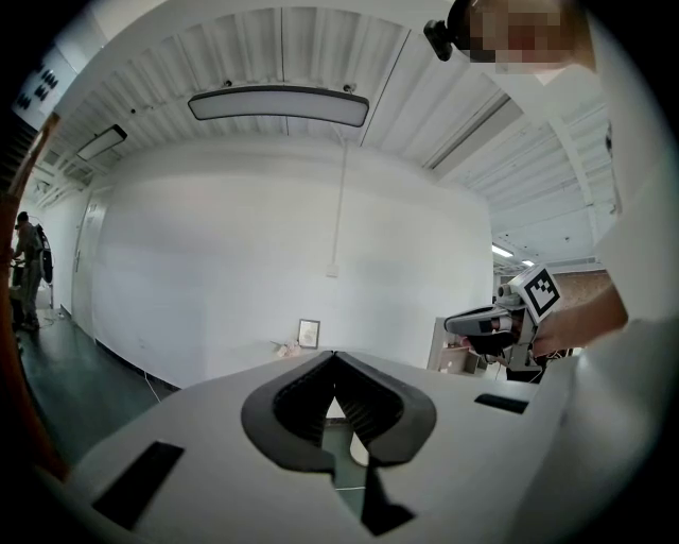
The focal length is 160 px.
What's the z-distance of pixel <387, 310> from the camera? Roughly 125.8 cm.
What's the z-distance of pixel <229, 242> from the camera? Roughly 110.5 cm.
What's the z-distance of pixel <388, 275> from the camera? Roughly 128.6 cm.
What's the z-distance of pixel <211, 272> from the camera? Roughly 106.3 cm.
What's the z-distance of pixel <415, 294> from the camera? Roughly 131.3 cm.
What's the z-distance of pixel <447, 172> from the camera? Roughly 128.3 cm.
